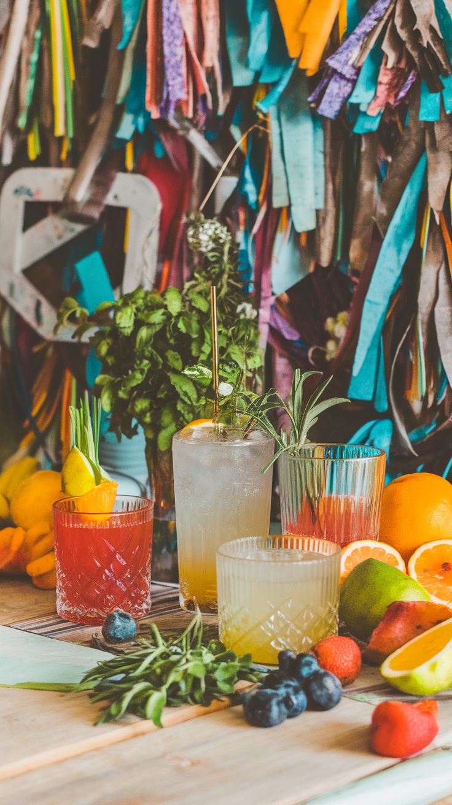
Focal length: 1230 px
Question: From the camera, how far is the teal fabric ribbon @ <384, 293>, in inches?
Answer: It's 44.0 inches away.

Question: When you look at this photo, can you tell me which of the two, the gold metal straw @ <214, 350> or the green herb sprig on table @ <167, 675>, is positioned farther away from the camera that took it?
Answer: the gold metal straw

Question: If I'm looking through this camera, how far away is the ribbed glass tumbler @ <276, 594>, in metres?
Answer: It's 0.876 metres away.

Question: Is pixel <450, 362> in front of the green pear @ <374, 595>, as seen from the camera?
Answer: no

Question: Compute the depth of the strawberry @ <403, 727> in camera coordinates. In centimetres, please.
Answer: Approximately 75.6 centimetres.

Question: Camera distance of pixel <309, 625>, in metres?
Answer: Its depth is about 0.886 metres.

